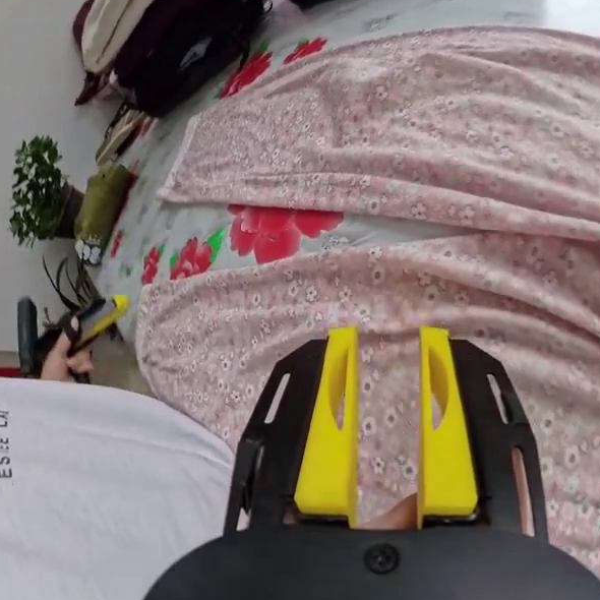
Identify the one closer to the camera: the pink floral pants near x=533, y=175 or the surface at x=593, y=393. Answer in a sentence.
Between the pink floral pants near x=533, y=175 and the surface at x=593, y=393, the one more in the foreground is the surface at x=593, y=393.
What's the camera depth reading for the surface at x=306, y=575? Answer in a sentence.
Measured from the camera, the surface at x=306, y=575 is 1.5 in away.
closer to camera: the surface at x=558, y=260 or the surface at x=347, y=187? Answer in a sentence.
Between the surface at x=558, y=260 and the surface at x=347, y=187, the one closer to the camera is the surface at x=558, y=260.
